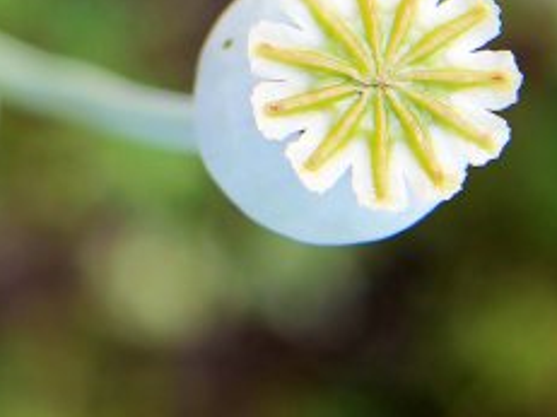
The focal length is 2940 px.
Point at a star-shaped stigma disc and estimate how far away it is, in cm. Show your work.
Pixel: (382, 78)
Opposite edges: (285, 13), (497, 153)
Apparent size = sqrt((497 - 285)^2 + (153 - 13)^2) = 254 px
True size ≈ 2.0 cm
Distance from the camera = focal length * true size / apparent size = 2940 * 2.0 / 254 = 23.1 cm
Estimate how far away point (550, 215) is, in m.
0.450
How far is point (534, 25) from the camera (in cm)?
45.2
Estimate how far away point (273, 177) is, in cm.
22.8
